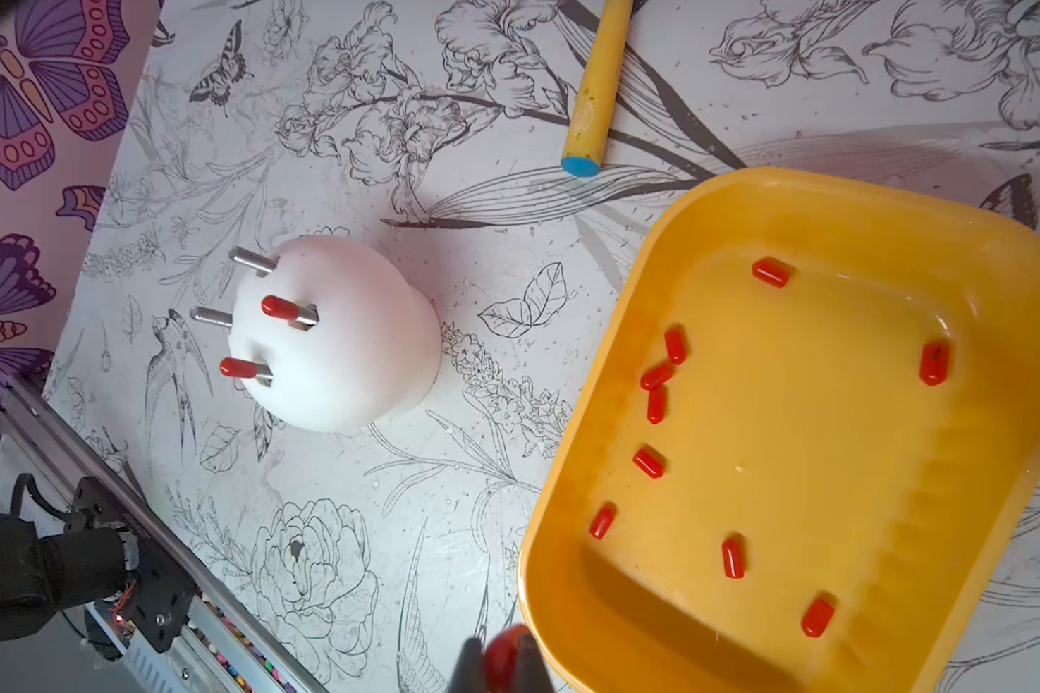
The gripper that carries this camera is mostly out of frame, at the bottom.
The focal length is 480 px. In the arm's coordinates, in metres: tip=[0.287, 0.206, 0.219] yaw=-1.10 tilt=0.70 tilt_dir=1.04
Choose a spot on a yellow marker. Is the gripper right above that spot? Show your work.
Yellow marker: at (591, 119)
Where the gripper would land: (499, 666)
Error right in the image ≈ -0.020 m, after correcting for the viewing angle (in raw pixels, the point is right of the landing spot)
Error up in the image ≈ 0.229 m
Image right, in the arm's axes = (cos(yaw), sin(yaw)) = (cos(-1.10), sin(-1.10)) = (0.454, -0.891)
Image up, in the arm's axes = (-sin(yaw), cos(yaw)) = (0.891, 0.454)
Move = error right × image right + error up × image up = -0.020 × (0.454, -0.891) + 0.229 × (0.891, 0.454) = (0.195, 0.122) m
Target = tip + move = (0.287, 0.206) + (0.195, 0.122) = (0.482, 0.328) m
Distance to move = √(0.195² + 0.122²) = 0.230 m
Lined up (within 0.02 m)? 0.230 ≥ 0.02, so no
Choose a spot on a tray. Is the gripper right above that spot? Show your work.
Tray: at (869, 475)
Where the gripper would land: (499, 666)
Error right in the image ≈ 0.112 m
Error up in the image ≈ 0.031 m
Image right, in the arm's axes = (cos(yaw), sin(yaw)) = (cos(-1.10), sin(-1.10)) = (0.454, -0.891)
Image up, in the arm's axes = (-sin(yaw), cos(yaw)) = (0.891, 0.454)
Move = error right × image right + error up × image up = 0.112 × (0.454, -0.891) + 0.031 × (0.891, 0.454) = (0.078, -0.086) m
Target = tip + move = (0.287, 0.206) + (0.078, -0.086) = (0.365, 0.120) m
Distance to move = √(0.078² + (-0.086)²) = 0.116 m
Lined up (within 0.02 m)? 0.116 ≥ 0.02, so no
